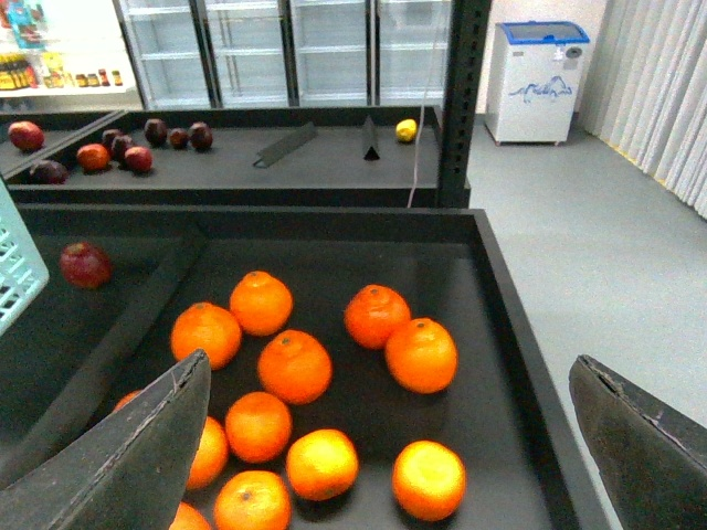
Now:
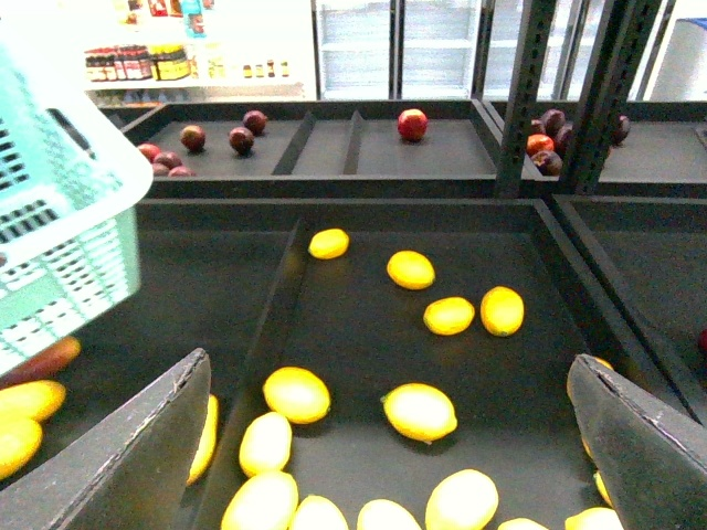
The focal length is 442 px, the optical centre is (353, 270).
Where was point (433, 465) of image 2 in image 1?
hidden
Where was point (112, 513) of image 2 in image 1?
on the gripper
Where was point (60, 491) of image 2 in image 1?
on the gripper
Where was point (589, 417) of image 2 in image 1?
on the gripper
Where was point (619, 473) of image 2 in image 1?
on the gripper
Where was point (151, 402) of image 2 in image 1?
on the gripper
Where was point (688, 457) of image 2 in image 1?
on the gripper
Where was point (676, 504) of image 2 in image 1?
on the gripper
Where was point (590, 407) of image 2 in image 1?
on the gripper
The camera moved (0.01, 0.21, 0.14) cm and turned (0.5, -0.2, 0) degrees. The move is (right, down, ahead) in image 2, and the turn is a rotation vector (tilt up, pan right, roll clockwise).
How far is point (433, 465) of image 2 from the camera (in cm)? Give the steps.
In image 1: hidden, so can't triangulate
Depth by eye ≈ 53.0 cm
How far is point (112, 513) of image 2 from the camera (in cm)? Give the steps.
In image 1: it moves with the camera, so can't triangulate
Depth by eye ≈ 6.5 cm
